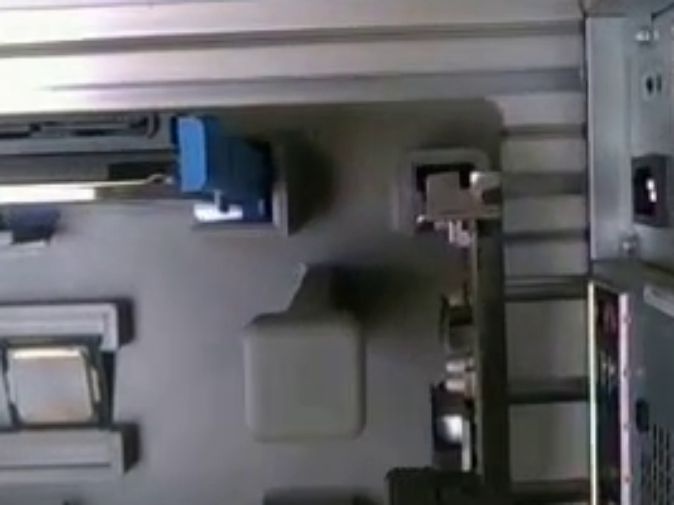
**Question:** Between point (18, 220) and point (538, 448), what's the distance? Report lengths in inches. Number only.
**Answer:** 8.3

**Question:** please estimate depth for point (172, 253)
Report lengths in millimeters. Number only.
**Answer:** 374

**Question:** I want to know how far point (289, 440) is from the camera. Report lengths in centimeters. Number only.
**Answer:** 24.3

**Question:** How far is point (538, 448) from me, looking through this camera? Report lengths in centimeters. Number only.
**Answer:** 38.5

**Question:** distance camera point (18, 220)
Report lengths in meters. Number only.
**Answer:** 0.353

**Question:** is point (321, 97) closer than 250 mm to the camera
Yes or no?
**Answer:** No

